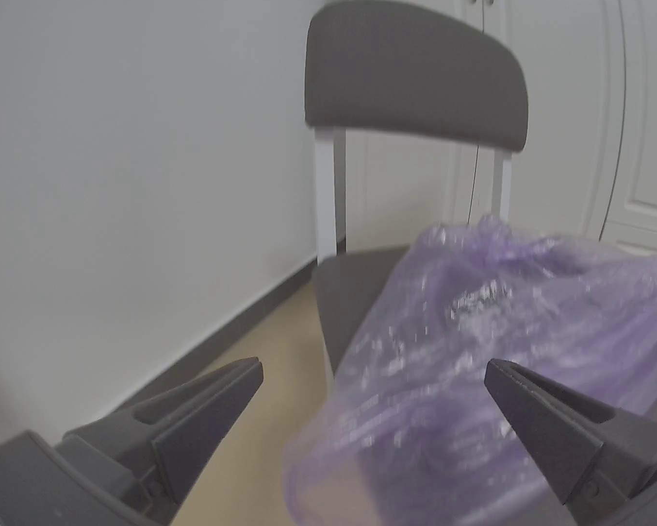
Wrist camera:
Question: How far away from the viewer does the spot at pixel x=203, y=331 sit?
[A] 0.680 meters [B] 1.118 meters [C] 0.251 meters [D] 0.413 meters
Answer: [A]

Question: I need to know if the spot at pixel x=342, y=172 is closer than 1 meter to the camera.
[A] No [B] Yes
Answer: [B]

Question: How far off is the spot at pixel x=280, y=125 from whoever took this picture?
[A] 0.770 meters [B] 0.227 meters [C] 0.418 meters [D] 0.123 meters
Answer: [A]

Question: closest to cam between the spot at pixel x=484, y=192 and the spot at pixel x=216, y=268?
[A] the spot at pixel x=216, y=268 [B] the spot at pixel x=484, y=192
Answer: [B]

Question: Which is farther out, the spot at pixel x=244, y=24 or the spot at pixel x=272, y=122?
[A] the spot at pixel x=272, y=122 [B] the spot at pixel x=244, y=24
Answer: [A]

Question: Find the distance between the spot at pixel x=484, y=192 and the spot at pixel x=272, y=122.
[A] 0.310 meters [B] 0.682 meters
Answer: [B]

